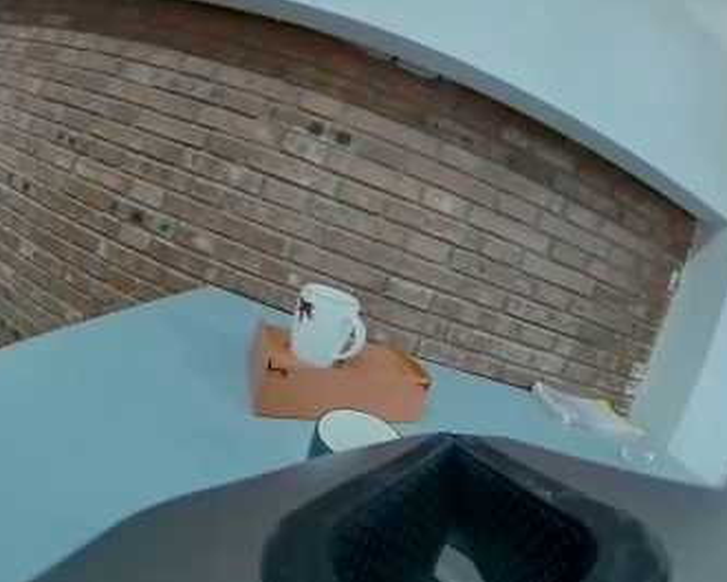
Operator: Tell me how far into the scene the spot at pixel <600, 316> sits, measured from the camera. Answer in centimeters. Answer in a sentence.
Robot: The spot at pixel <600, 316> appears at a camera distance of 74.9 centimeters.
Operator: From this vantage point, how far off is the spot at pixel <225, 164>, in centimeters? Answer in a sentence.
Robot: Looking through the camera, the spot at pixel <225, 164> is about 77.5 centimeters away.
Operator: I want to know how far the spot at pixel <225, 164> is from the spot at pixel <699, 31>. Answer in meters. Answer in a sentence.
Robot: The distance separating the spot at pixel <225, 164> and the spot at pixel <699, 31> is roughly 1.346 meters.
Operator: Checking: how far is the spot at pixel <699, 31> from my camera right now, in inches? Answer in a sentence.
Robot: The camera is separated from the spot at pixel <699, 31> by 18.6 inches.
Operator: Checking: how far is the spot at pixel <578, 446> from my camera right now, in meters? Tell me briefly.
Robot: The depth of the spot at pixel <578, 446> is 0.521 meters.
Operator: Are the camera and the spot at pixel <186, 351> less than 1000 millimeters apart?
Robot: Yes.
